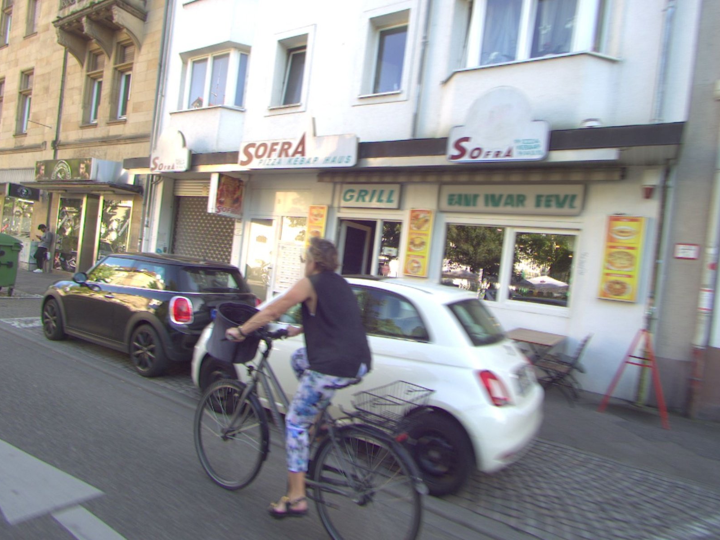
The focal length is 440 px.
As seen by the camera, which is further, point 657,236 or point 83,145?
point 83,145

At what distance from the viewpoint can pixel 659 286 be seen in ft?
20.5

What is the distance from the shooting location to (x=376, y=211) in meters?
8.98

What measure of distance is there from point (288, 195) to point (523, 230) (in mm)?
5284

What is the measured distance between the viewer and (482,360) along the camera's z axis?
129 inches

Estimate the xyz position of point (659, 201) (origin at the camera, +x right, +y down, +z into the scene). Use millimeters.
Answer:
(4265, -941, 6392)

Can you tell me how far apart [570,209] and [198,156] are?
7969 mm

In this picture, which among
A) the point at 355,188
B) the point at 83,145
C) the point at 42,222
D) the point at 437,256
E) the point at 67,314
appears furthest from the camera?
the point at 42,222

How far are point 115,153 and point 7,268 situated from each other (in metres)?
5.33

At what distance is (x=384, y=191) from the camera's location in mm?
8764

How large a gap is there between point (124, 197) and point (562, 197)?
41.0ft

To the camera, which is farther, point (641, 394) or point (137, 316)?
point (641, 394)

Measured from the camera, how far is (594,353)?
668 cm

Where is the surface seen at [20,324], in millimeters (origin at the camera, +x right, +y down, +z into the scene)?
(-5822, 894, 7542)

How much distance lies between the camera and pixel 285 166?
28.7 feet

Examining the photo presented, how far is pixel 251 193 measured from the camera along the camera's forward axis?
1092cm

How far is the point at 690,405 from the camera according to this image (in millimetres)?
5861

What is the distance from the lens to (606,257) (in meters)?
6.61

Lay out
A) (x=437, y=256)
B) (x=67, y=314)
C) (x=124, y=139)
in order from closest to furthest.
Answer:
1. (x=67, y=314)
2. (x=437, y=256)
3. (x=124, y=139)

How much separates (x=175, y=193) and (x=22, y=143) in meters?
10.1

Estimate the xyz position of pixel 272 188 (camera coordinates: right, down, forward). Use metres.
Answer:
(-2.07, -1.84, 10.52)

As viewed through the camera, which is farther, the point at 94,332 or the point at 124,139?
the point at 124,139

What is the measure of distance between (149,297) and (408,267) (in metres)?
4.56
